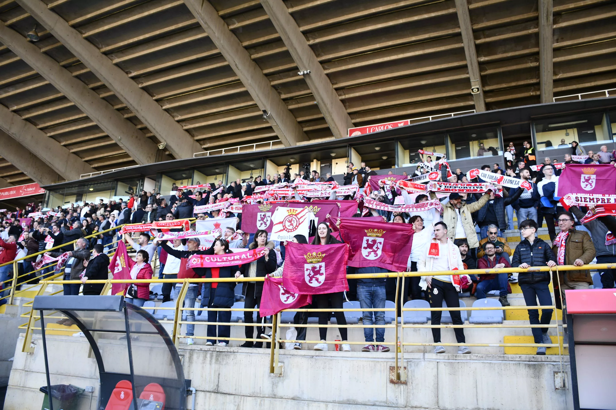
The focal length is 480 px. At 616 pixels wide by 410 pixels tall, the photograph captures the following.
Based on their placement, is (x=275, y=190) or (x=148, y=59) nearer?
(x=275, y=190)

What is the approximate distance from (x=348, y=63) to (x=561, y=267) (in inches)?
794

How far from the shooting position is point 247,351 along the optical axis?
6.80 metres

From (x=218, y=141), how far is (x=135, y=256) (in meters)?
18.8

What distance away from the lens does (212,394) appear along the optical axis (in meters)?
6.75

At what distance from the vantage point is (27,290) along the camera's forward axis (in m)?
13.2

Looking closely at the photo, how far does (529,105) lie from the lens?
773 inches

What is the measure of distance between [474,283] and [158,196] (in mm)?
19760

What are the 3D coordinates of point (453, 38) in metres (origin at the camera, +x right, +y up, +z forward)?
(6.73, 7.69, 22.16)

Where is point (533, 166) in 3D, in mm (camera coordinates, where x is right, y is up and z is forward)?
(6479, 1097, 13805)

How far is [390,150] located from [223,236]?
12.8 meters

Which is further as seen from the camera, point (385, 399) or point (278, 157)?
point (278, 157)

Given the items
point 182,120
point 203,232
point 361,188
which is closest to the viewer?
point 203,232

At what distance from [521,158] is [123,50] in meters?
20.6

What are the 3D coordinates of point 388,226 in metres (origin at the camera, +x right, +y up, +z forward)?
(1.32, -0.34, 7.82)

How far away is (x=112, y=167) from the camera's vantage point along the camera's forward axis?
117 ft

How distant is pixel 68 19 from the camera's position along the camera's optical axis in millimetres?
24219

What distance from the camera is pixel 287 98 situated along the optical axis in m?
26.9

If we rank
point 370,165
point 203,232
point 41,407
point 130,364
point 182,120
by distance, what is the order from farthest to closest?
point 182,120
point 370,165
point 203,232
point 41,407
point 130,364

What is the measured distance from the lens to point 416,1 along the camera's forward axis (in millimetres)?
20562

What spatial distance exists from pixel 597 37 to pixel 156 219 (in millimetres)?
20118

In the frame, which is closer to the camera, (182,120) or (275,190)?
(275,190)

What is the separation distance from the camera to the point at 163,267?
459 inches
